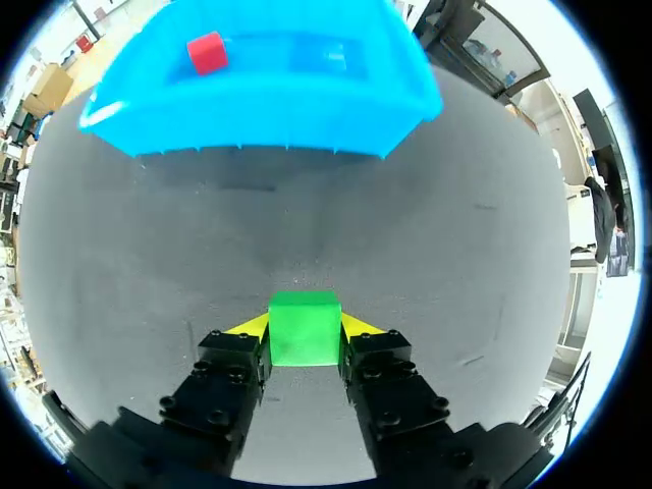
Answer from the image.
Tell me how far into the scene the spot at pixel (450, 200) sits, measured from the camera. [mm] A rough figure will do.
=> 154
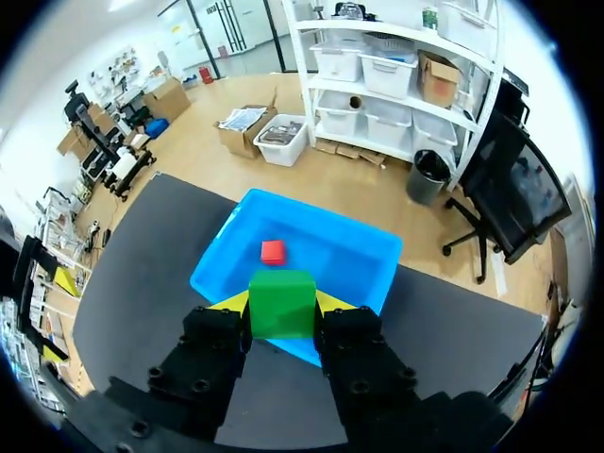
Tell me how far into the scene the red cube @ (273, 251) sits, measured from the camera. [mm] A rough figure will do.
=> 277
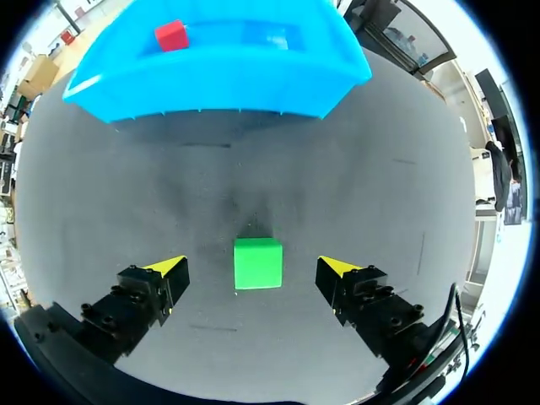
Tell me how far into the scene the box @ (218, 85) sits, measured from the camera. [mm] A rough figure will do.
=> 98
